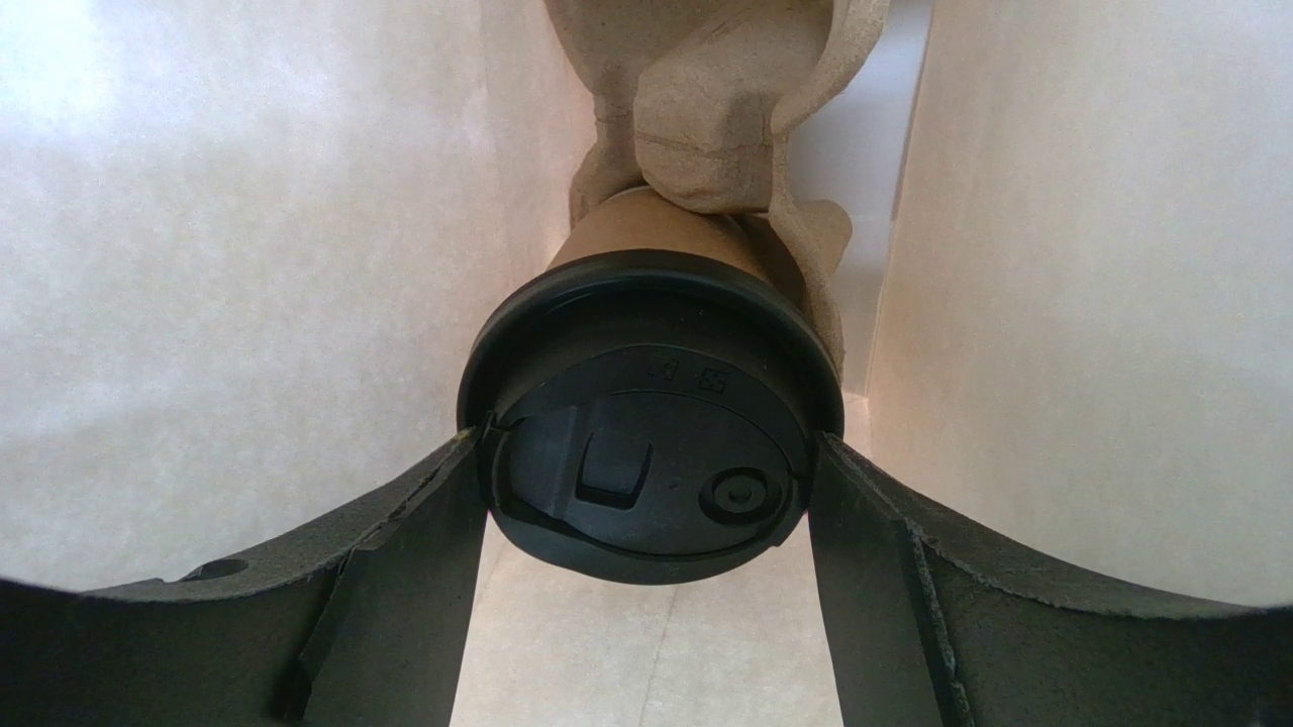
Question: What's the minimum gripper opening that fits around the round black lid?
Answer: 7.7 cm

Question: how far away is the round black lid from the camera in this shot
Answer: 13.0 cm

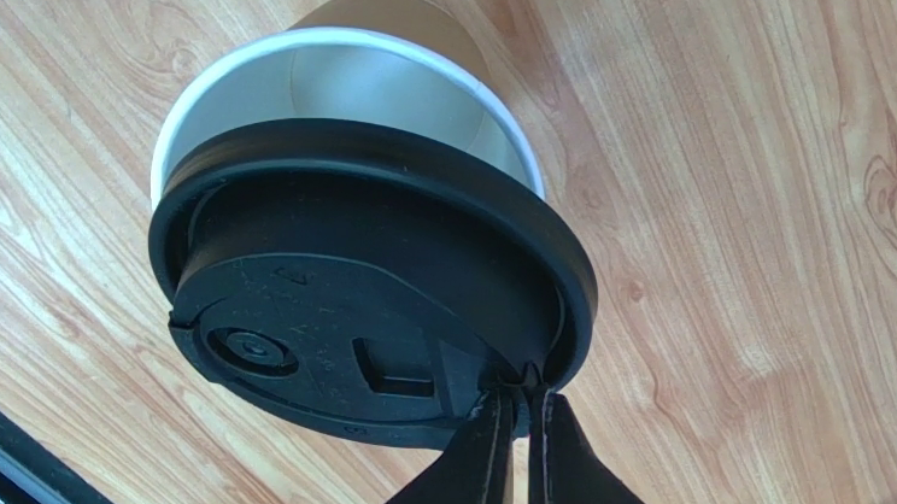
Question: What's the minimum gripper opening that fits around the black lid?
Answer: 8.4 cm

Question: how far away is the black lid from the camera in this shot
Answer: 13.0 cm

